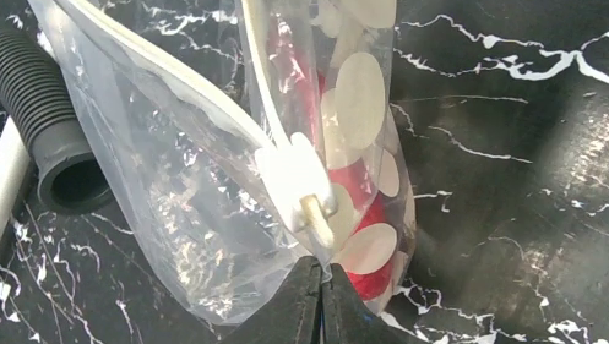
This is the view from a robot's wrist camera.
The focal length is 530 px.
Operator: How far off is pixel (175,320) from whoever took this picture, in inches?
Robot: The camera is 12.6 in from pixel (175,320).
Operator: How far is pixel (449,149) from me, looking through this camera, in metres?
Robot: I'd say 0.259 m.
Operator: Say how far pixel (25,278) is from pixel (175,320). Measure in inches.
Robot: 6.5 in or so.
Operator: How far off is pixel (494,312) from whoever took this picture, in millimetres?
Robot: Around 225 mm.
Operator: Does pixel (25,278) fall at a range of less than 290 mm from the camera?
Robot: No
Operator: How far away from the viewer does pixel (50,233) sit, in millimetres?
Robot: About 410 mm from the camera.
